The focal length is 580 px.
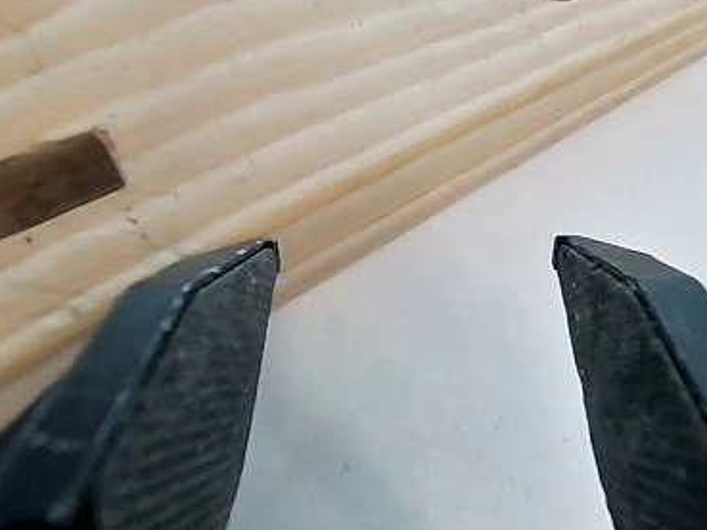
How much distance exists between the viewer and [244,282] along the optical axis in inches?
3.51

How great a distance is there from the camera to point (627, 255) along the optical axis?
0.082 meters

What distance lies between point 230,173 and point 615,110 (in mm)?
129

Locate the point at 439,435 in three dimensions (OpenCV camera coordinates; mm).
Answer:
(18, 36, 123)

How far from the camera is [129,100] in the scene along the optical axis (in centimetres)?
12.0

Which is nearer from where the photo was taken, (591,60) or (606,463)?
(606,463)

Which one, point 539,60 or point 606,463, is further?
point 539,60

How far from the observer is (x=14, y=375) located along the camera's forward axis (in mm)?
98

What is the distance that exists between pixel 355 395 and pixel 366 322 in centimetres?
1.8

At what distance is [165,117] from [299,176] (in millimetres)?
30

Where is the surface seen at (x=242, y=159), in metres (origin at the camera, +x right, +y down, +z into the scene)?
(-0.022, -0.021, 0.117)

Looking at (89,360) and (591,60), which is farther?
(591,60)

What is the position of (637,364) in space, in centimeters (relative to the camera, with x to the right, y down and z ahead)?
(3.4, 1.2, 6.7)

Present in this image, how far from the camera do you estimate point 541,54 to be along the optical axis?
5.55 inches

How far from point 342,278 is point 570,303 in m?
0.062

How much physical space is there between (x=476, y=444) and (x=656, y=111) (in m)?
0.127

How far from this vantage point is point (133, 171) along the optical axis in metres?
0.113

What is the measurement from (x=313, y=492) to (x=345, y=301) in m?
0.042

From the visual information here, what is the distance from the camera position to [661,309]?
0.065 meters

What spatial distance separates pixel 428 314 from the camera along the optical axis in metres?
0.138

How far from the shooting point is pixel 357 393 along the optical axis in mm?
126
